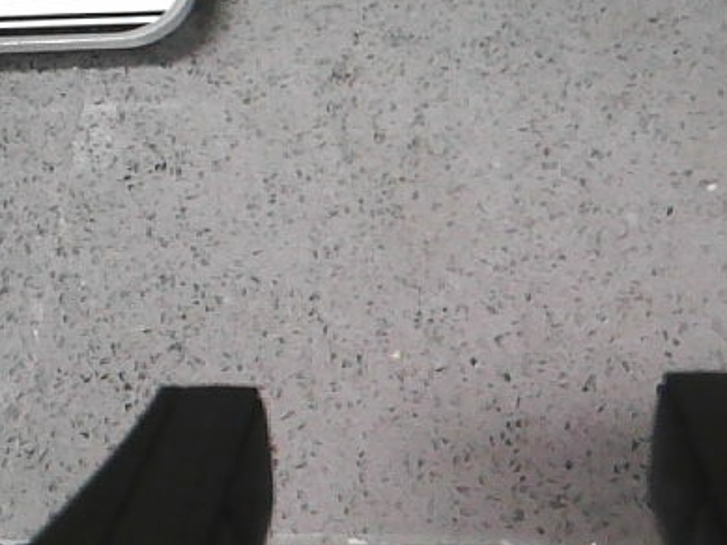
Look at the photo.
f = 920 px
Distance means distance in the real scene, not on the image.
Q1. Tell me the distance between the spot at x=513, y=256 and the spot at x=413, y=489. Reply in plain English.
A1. Straight-line distance, the spot at x=513, y=256 to the spot at x=413, y=489: 7 cm.

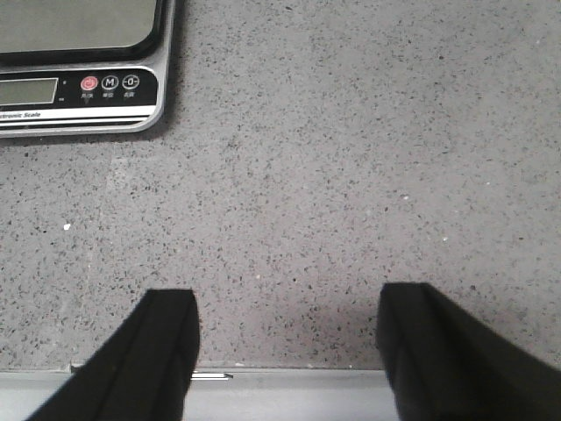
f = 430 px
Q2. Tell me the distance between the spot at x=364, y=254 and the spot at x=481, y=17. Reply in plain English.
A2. Straight-line distance, the spot at x=364, y=254 to the spot at x=481, y=17: 22 cm.

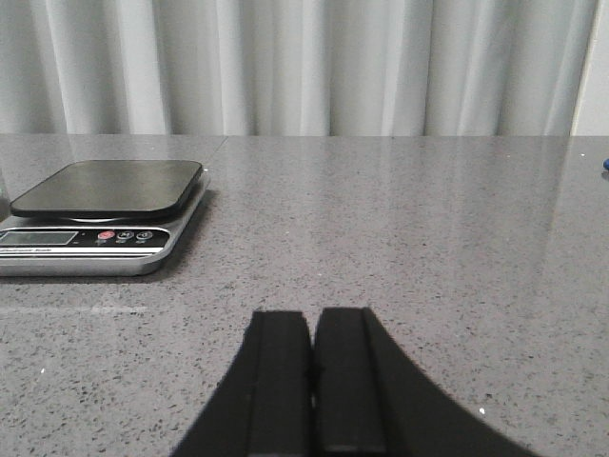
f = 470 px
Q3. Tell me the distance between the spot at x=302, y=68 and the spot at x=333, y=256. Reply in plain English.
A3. Straight-line distance, the spot at x=302, y=68 to the spot at x=333, y=256: 46 cm.

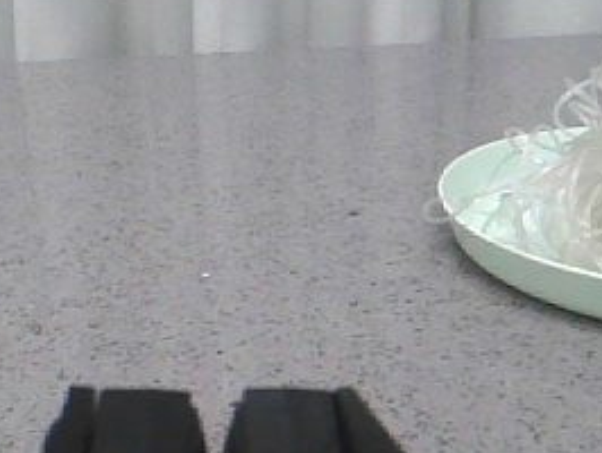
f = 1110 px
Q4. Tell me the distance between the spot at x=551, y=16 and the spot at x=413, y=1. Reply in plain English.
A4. Straight-line distance, the spot at x=551, y=16 to the spot at x=413, y=1: 10 cm.

